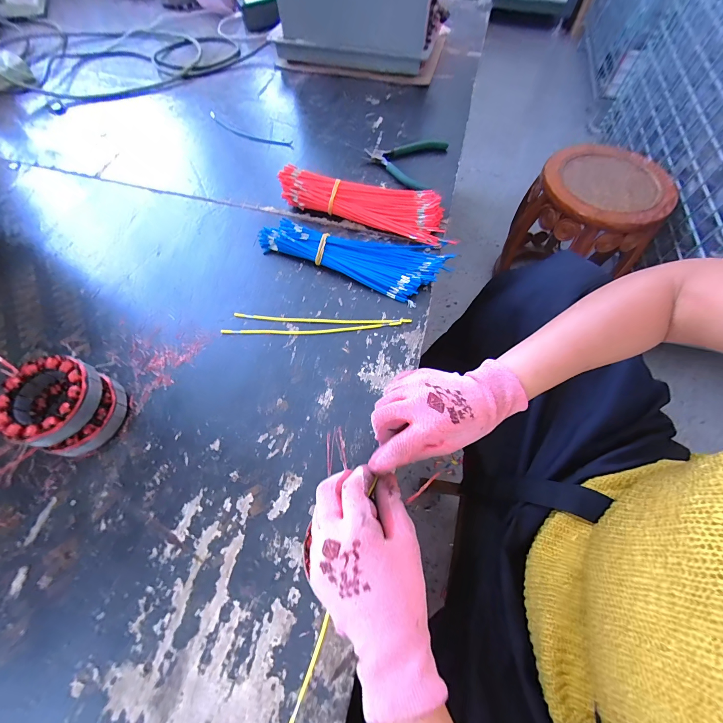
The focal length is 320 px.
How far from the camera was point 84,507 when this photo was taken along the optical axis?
31.8 cm

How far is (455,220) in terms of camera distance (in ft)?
3.98

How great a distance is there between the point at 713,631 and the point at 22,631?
0.51m

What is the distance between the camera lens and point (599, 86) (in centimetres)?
136.4

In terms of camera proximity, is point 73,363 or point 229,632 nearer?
point 229,632

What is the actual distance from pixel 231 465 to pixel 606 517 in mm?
371

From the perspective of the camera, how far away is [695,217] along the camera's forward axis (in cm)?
72.4

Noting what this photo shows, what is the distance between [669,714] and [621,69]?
1.91 metres

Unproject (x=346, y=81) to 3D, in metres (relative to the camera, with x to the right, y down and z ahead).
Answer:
(-0.031, -0.594, 0.669)

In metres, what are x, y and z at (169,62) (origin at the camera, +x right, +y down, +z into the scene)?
(-0.430, -0.671, 0.708)

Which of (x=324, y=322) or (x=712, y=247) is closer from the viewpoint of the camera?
(x=324, y=322)

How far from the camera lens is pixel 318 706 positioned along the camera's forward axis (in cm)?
24.6

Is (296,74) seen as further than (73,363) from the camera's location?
Yes

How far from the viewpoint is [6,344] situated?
0.40 metres

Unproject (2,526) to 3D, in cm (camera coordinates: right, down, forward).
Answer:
(-35.2, 16.2, 31.0)

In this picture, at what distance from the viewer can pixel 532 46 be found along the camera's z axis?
5.666ft

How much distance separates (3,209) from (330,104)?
592mm

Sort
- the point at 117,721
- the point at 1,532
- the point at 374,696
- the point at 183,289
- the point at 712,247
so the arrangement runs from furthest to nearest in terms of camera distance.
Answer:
the point at 712,247
the point at 183,289
the point at 1,532
the point at 117,721
the point at 374,696

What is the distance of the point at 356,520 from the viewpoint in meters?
0.23

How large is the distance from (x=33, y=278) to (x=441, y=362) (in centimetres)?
64.6

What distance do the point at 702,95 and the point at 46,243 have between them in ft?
4.55

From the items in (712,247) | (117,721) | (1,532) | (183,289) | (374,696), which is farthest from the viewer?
(712,247)

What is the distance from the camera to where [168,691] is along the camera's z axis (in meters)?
0.25
